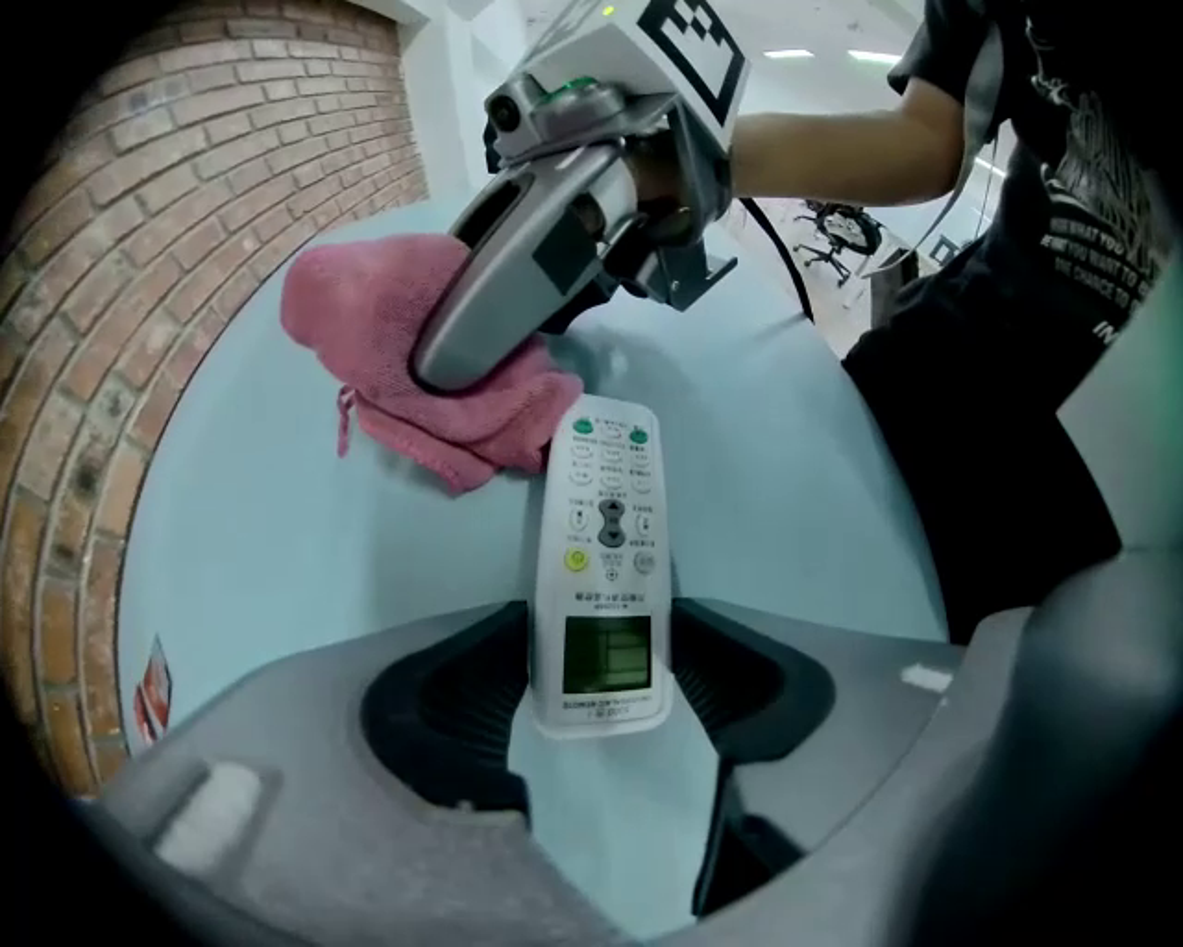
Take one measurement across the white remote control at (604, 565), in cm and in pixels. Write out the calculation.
Actual size ≈ 4.8 cm
Endpoints: (537, 567), (670, 565)
Size in the image = √((670 - 537)² + (567 - 565)²) = 133 px
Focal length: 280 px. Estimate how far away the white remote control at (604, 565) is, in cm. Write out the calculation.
Depth = focal length × actual size / size in the image = 280 × 4.8 / 133 = 10.1 cm
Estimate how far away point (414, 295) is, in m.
0.072
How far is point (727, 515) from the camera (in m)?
0.124
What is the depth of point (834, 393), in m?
0.168
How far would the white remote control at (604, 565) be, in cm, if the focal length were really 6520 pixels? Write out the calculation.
Depth = focal length × actual size / size in the image = 6520 × 4.8 / 133 = 235.3 cm
